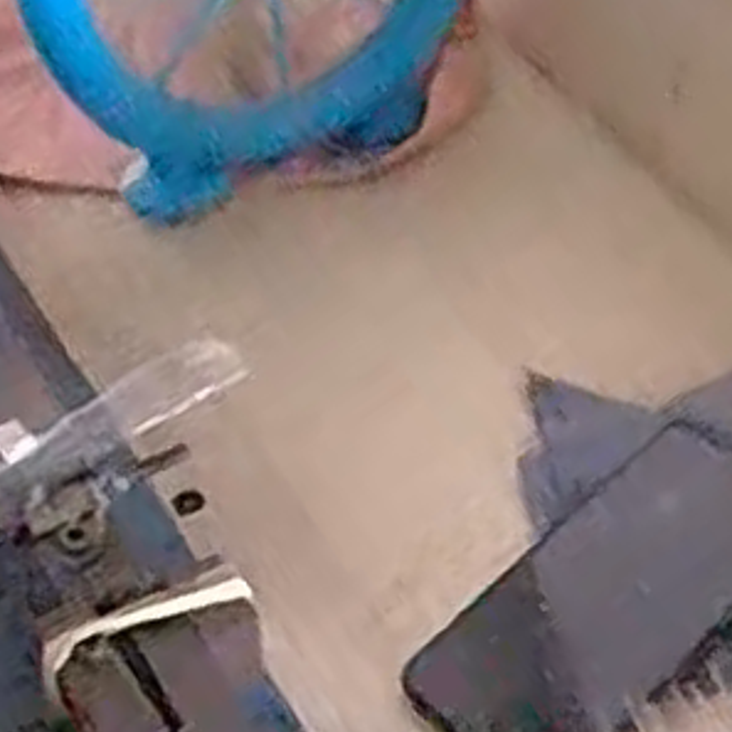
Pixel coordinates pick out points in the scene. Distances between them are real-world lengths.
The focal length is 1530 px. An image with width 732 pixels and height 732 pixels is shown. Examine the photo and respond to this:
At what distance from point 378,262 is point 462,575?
0.642 feet

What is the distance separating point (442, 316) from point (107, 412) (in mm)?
310

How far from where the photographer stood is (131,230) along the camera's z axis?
2.512 ft

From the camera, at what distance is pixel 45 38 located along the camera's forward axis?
685mm

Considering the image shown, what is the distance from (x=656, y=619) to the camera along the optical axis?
57.7cm

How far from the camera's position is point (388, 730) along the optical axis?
0.569m

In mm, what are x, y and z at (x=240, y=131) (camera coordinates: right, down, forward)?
(-63, -117, 762)

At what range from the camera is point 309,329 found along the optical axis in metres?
0.737

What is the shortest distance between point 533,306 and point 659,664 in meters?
0.217

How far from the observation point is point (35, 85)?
84.9 centimetres

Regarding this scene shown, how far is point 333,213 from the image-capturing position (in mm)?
772

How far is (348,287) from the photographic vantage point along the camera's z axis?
74.8 centimetres

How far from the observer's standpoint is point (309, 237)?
30.15 inches

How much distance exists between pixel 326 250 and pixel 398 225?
0.038m

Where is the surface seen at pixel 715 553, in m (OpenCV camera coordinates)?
(0.134, 0.072, 0.587)

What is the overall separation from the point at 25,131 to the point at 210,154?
13.7cm

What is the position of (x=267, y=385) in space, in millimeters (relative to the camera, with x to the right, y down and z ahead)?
(-45, 9, 713)
